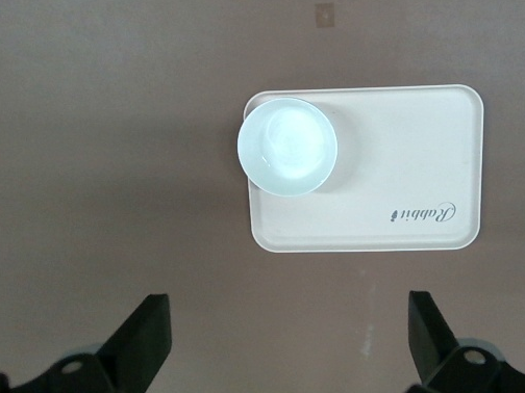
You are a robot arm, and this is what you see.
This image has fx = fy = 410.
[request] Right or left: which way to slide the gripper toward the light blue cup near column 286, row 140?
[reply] Left.
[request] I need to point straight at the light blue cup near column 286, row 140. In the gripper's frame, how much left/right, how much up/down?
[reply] Left 2.9cm, up 4.0cm.
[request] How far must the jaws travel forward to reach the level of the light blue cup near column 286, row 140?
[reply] ~36.0cm.
